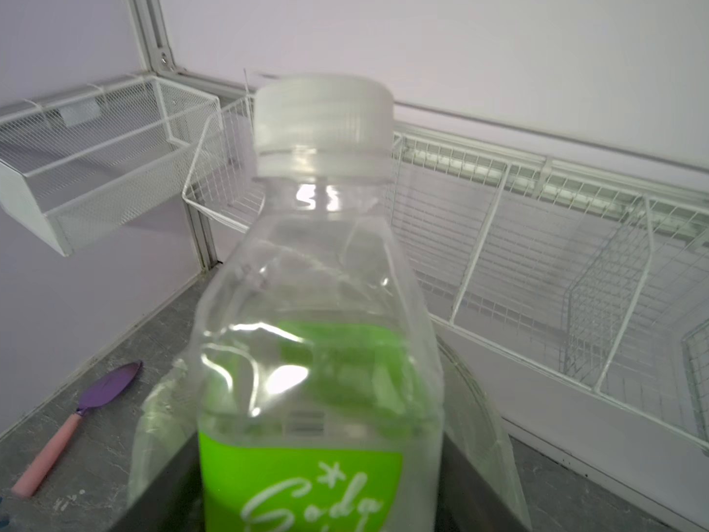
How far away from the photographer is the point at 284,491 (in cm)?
6.7

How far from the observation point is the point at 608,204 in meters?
0.334

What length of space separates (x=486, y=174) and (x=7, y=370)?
2.401 feet

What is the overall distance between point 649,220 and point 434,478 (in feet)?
1.111

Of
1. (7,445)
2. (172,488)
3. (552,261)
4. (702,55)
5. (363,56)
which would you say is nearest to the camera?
(172,488)

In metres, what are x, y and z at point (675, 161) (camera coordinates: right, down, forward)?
(0.269, -0.084, 0.309)

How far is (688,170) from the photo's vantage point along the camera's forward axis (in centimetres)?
30.8

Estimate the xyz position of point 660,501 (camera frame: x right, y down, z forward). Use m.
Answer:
(0.426, 0.310, 0.529)

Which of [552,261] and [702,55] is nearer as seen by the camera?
[702,55]

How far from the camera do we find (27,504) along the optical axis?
1.334 feet

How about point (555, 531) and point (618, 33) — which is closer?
point (618, 33)

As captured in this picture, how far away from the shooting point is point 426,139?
36.6 centimetres

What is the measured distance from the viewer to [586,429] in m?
0.525

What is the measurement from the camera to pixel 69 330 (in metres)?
0.532

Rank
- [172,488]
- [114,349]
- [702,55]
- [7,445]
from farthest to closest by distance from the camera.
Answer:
1. [114,349]
2. [7,445]
3. [702,55]
4. [172,488]

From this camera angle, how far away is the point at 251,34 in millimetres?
413

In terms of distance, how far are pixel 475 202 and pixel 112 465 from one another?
23.81 inches

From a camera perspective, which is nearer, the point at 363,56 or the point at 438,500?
the point at 438,500

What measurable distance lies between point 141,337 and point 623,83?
2.469 ft

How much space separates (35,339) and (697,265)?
0.861 m

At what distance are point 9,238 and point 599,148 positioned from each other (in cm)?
71.6

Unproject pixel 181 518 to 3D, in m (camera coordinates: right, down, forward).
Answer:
(-0.038, 0.052, 0.070)

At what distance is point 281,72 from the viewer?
42.2 cm
